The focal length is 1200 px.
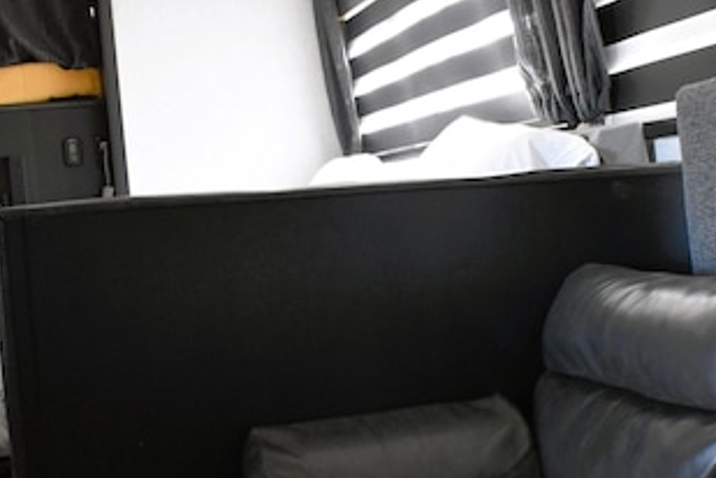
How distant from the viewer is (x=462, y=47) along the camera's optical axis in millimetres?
4027

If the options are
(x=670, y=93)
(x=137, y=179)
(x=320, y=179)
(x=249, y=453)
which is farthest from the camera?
(x=137, y=179)

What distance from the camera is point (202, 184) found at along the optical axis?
534 cm

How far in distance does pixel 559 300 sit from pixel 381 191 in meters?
0.43

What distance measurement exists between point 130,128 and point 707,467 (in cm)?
389

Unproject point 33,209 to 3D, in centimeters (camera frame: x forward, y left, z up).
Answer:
(232, 61, 5)

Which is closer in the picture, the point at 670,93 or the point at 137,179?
the point at 670,93

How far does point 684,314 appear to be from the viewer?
190 centimetres

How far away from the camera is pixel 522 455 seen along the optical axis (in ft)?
7.69

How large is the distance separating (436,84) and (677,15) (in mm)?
1625

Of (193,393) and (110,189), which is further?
(110,189)

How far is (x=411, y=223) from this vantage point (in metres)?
2.50

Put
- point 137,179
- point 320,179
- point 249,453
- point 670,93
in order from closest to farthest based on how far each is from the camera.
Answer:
point 249,453, point 670,93, point 320,179, point 137,179

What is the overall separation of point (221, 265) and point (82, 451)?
0.45 m

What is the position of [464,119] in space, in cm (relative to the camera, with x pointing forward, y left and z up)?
(347, -31, 34)

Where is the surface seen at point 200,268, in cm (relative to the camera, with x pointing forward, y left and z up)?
(240, 31, -6)

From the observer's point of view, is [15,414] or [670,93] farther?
[670,93]

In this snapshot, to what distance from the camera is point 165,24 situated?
17.5ft

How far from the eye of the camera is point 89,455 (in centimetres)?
232

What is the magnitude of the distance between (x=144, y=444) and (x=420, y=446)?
0.54 meters

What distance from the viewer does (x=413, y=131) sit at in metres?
4.56

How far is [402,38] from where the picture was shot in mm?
4589

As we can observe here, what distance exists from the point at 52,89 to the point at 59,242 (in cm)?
341
